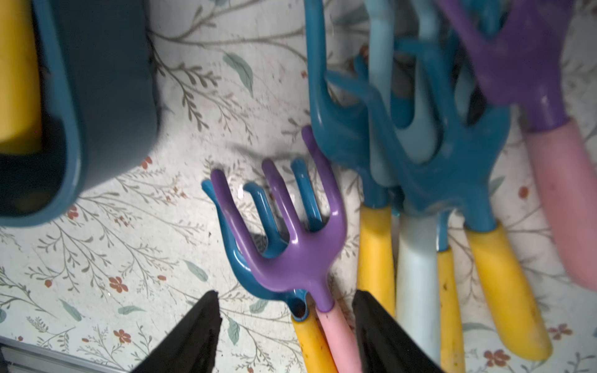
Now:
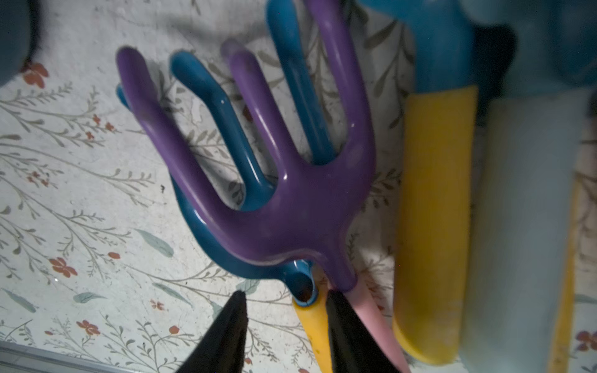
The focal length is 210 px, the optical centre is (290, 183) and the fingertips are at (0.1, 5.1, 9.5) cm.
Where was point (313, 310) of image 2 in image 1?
[305, 324]
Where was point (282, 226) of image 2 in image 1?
[291, 268]
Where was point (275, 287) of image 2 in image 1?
[278, 308]
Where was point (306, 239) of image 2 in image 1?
[304, 276]
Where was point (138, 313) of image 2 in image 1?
[168, 324]
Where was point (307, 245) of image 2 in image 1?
[303, 280]
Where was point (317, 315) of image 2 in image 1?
[308, 328]
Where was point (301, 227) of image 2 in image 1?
[301, 269]
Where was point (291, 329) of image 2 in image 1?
[287, 343]
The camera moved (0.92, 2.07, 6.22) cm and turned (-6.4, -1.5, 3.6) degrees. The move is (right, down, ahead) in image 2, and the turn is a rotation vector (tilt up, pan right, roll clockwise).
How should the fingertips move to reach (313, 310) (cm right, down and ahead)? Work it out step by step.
In image 1: (305, 324)
Lens distortion: small, but non-square pixels can throw off triangulation
Depth: about 10.7 cm
Right of the camera: about 1.2 cm
Down from the camera: about 6.0 cm
From the fingertips = (right, down, depth) - fingertips = (1.2, 6.0, 10.7) - (0.1, 5.1, 9.5) = (1.1, 0.9, 1.2) cm
Is that point where the fingertips would close? maybe
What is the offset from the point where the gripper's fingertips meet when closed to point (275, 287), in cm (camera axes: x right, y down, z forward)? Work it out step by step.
In image 1: (278, 308)
Lens distortion: small, but non-square pixels can throw off triangulation
Depth: about 13.1 cm
Right of the camera: about -1.0 cm
Down from the camera: about 6.1 cm
From the fingertips = (right, down, depth) - fingertips = (-1.0, 6.1, 13.1) - (0.1, 5.1, 9.5) = (-1.1, 1.0, 3.6) cm
Is that point where the fingertips would close? no
